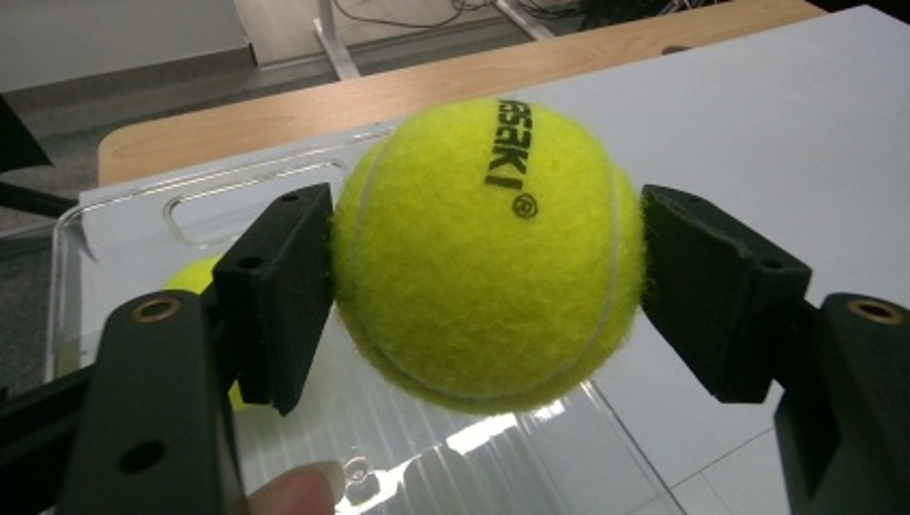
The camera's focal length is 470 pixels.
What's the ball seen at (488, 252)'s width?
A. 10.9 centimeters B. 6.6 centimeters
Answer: B.
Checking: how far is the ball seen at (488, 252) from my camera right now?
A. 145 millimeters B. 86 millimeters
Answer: B.
